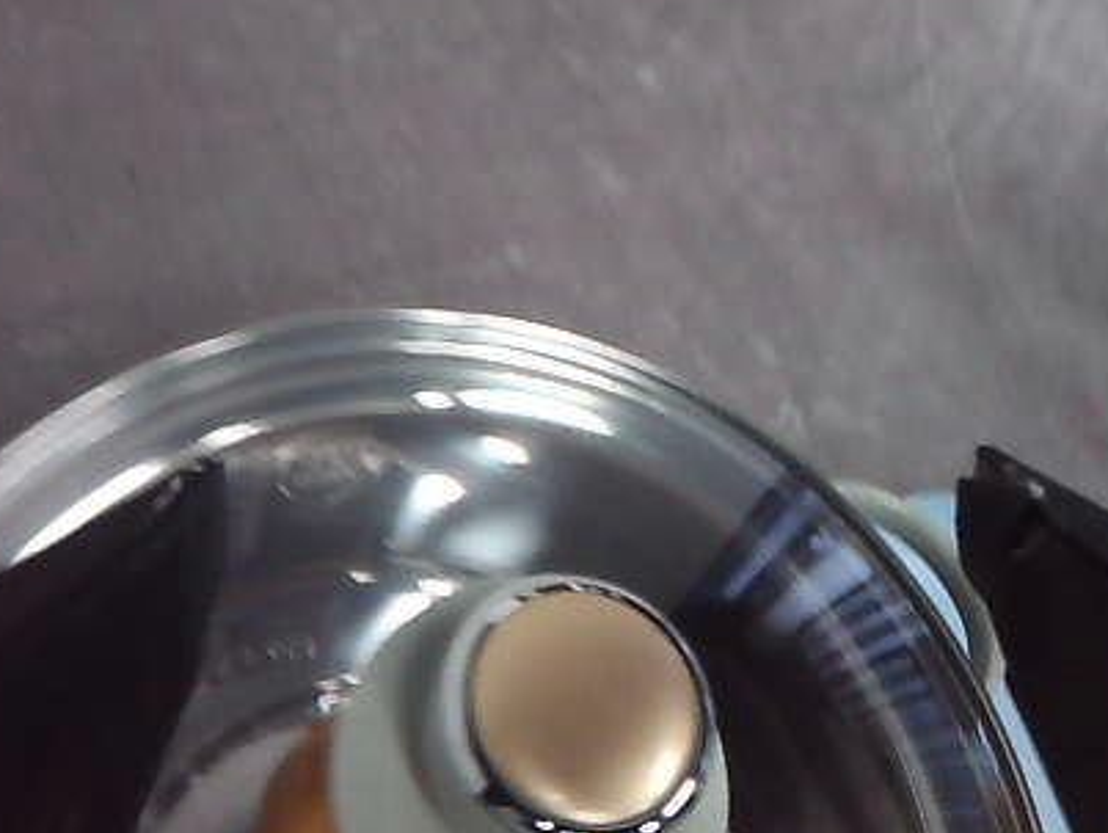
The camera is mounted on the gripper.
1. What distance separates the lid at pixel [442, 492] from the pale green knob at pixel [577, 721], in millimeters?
135 millimeters
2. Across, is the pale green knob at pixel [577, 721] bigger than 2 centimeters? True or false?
True
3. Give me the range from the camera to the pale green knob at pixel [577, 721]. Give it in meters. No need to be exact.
0.20 meters
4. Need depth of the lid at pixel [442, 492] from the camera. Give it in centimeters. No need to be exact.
33 centimeters
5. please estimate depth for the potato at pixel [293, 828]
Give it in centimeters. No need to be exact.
28 centimeters
